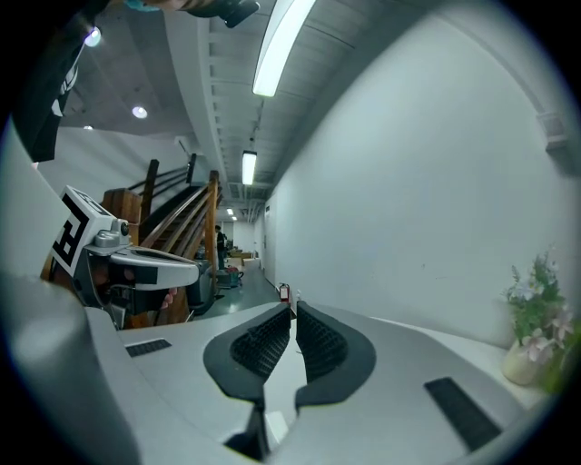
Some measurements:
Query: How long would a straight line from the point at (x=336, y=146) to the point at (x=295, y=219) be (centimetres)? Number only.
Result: 99.1
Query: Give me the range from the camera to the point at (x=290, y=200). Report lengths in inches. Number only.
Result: 76.7
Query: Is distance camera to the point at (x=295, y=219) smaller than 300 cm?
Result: yes
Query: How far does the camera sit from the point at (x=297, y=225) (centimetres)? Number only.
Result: 167.1
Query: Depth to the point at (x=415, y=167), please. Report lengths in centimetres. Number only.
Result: 41.9
